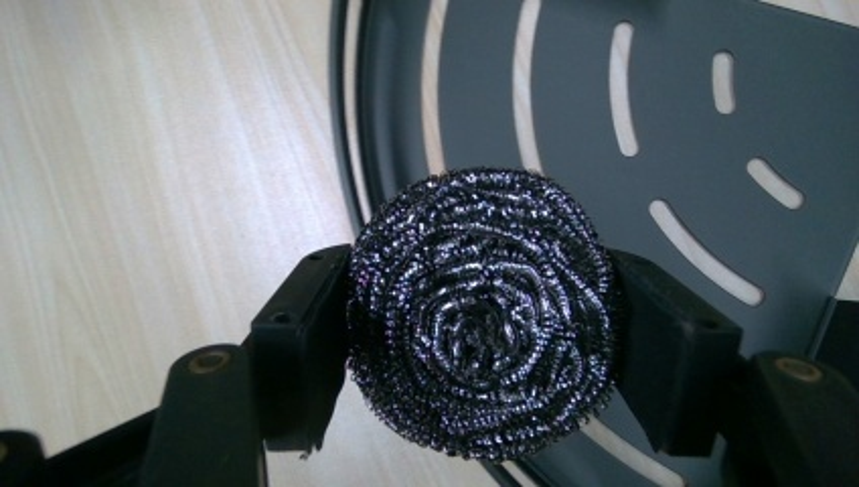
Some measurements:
The round shiny scrubber near [481, 274] has a width of 4.4 cm.
Between the round shiny scrubber near [481, 274] and the dark slotted corner tray near [791, 126], the lens is nearest to the round shiny scrubber.
